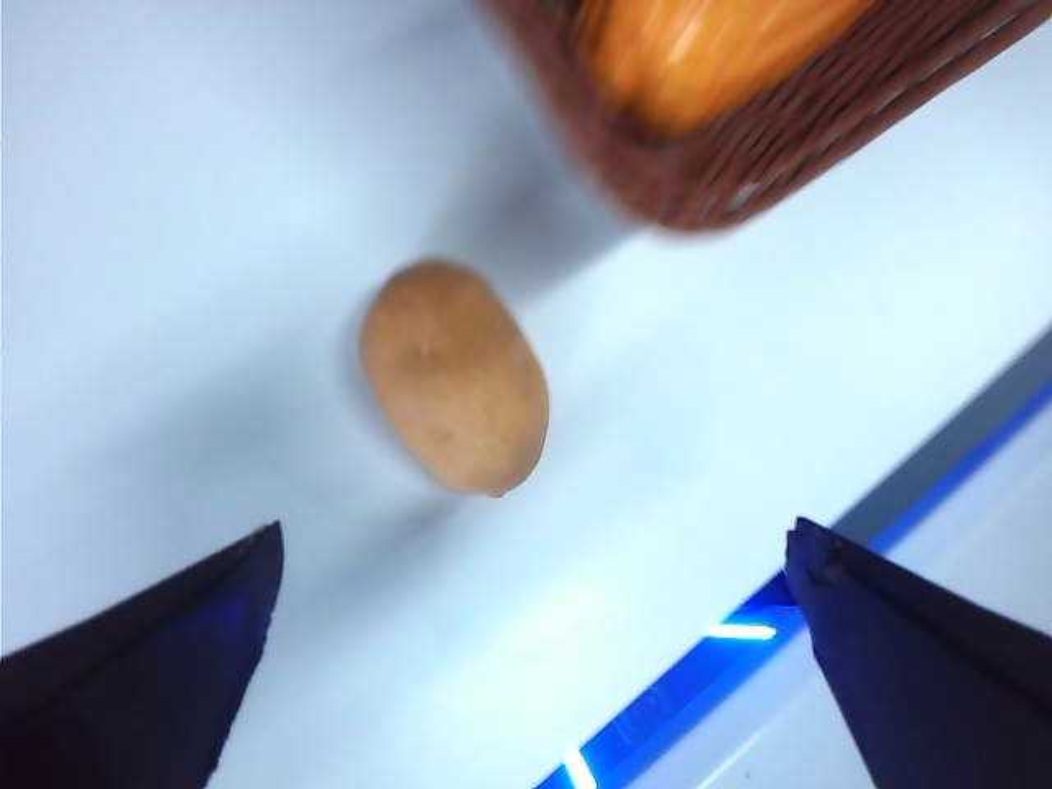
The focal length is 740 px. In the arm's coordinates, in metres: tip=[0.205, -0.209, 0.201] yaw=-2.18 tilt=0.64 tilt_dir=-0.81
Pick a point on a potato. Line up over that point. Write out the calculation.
Potato: at (454, 377)
Where the gripper would land: (478, 575)
Offset right in the image ~ -0.012 m
Offset up in the image ~ 0.063 m
Image right, in the arm's axes = (cos(yaw), sin(yaw)) = (cos(-2.18), sin(-2.18)) = (-0.572, -0.820)
Image up, in the arm's axes = (-sin(yaw), cos(yaw)) = (0.820, -0.572)
Move = offset right * image right + offset up * image up = -0.012 * (-0.572, -0.820) + 0.063 * (0.820, -0.572) = (0.059, -0.026) m
Target = tip + move = (0.205, -0.209) + (0.059, -0.026) = (0.264, -0.235) m
Length of the move = sqrt(0.059**2 + (-0.026)**2) = 0.064 m
Already lined up (within 0.02 m)? 0.064 >= 0.02, so no
